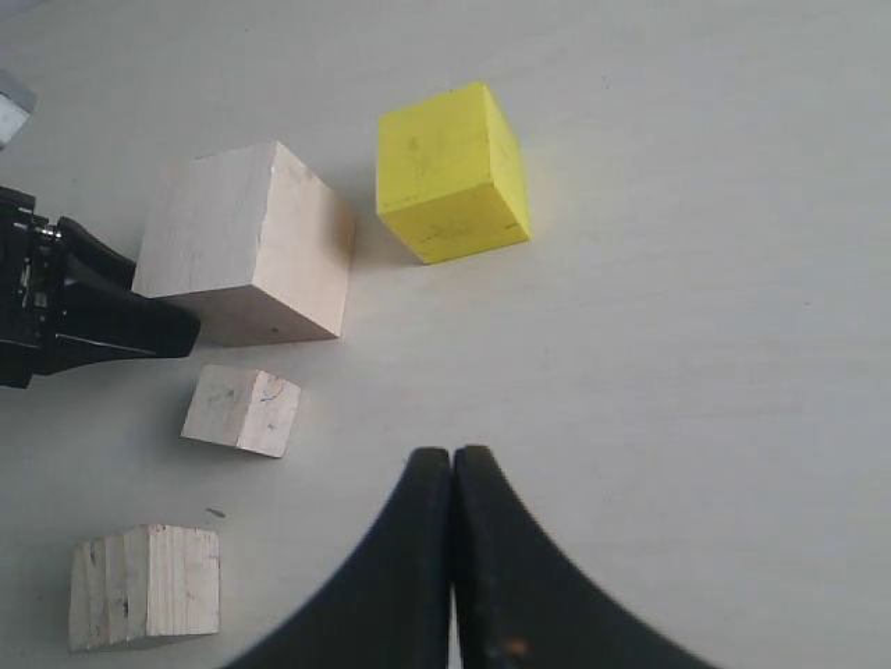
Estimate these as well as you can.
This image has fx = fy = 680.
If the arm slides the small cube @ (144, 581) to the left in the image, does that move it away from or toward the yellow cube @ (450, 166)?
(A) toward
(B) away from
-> (B) away from
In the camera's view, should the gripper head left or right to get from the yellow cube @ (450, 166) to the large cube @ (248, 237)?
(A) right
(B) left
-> (B) left
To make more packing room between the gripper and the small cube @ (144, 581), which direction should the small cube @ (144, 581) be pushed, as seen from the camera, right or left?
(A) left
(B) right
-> (A) left
